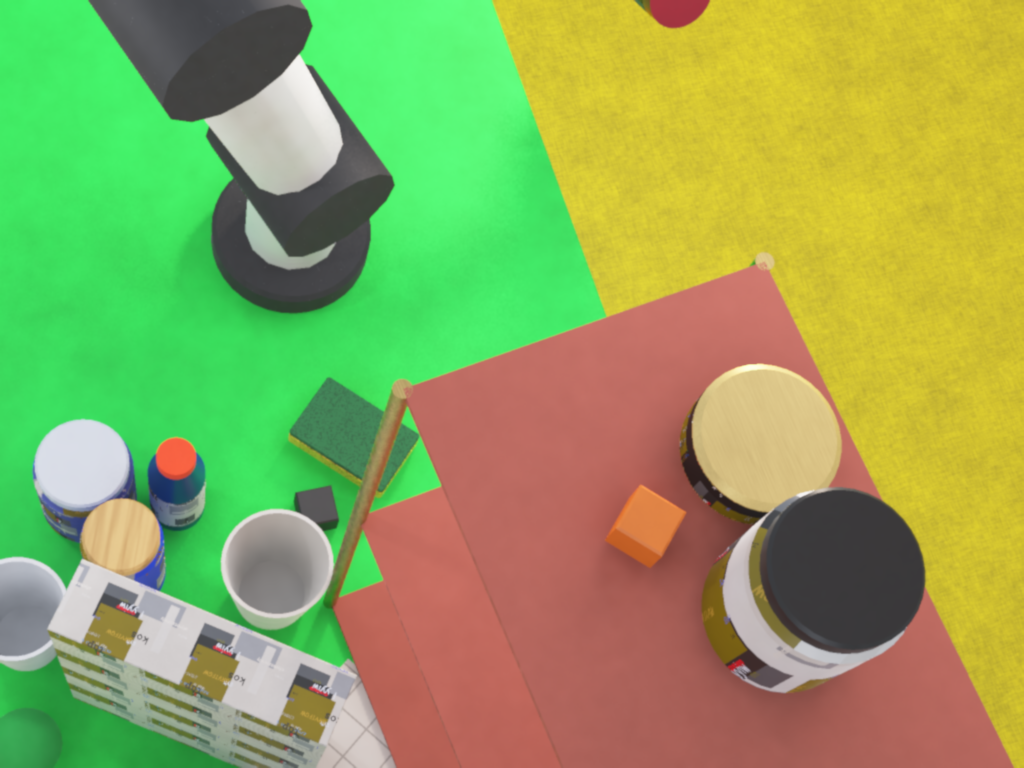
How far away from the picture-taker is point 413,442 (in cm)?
150.3

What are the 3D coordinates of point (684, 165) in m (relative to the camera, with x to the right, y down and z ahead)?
(0.235, -0.297, 2.368)

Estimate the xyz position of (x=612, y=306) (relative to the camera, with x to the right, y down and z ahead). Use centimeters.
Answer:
(13.2, -10.2, 227.9)

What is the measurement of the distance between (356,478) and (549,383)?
21.44 inches

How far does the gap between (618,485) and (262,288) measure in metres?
0.633

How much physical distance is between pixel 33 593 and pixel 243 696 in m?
0.316

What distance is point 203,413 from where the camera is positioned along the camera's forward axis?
1505mm

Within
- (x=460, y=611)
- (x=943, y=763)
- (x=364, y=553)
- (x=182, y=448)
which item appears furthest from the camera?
(x=364, y=553)

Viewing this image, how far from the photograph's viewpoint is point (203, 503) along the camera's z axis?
144.6 cm

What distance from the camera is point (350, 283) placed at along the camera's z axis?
1546 mm

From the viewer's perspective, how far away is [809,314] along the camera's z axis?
232.5cm

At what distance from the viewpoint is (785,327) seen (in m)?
1.012

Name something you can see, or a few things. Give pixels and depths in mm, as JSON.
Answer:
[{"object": "can", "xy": [758, 441], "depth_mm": 947}, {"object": "bottle", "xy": [177, 485], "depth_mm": 1360}]

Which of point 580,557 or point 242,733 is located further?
point 242,733

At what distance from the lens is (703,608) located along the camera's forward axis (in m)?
0.937

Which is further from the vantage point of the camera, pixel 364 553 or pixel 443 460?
pixel 364 553

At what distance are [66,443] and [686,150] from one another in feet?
4.022

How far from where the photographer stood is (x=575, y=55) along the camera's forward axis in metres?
2.396
